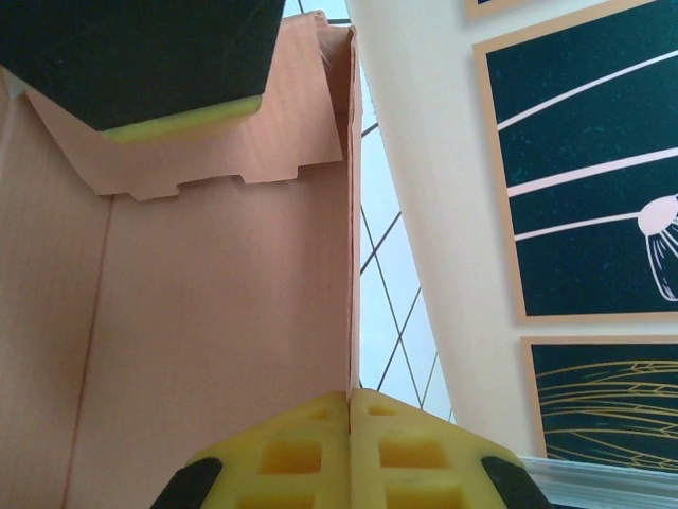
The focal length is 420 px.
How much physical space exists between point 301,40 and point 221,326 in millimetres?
94

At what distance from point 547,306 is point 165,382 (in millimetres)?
473

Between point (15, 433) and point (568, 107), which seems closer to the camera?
point (15, 433)

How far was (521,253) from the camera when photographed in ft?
1.58

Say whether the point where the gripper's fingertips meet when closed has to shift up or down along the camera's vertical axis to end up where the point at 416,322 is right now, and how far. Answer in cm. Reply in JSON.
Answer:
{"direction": "down", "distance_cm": 4.0}

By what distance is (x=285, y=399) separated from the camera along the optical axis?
0.14 m

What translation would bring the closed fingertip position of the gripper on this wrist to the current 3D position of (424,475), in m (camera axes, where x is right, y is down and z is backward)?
(0.010, -0.004, 0.034)

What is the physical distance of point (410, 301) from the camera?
47.4cm

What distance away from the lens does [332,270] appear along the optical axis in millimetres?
142

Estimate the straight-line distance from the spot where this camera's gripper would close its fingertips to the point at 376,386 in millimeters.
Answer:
292

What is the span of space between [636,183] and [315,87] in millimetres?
416

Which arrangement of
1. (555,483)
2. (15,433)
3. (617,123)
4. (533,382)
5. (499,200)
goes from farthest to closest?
(555,483) → (533,382) → (499,200) → (617,123) → (15,433)

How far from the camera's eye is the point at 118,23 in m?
0.07

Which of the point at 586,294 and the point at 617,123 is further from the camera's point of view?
the point at 586,294

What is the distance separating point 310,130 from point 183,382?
0.311 ft

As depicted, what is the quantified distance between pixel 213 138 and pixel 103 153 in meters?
0.04

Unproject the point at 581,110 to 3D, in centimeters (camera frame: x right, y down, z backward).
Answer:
(23.1, -14.1, -39.6)

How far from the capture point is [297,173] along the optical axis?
15.1 centimetres

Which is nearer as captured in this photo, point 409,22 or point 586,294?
point 409,22

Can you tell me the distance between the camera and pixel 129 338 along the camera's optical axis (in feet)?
0.49

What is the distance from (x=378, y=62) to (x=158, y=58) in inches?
15.84

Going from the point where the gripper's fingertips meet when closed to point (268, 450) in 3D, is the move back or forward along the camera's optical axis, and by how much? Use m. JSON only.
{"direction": "back", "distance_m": 0.023}

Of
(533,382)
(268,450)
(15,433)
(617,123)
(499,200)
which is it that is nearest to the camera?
(268,450)

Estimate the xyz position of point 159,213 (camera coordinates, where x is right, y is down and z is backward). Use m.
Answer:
(-0.068, -0.017, -0.158)

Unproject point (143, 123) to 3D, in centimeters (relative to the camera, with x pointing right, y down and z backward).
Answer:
(-4.1, -2.8, -8.7)

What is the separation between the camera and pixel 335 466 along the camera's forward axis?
0.06 metres

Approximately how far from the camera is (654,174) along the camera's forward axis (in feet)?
1.31
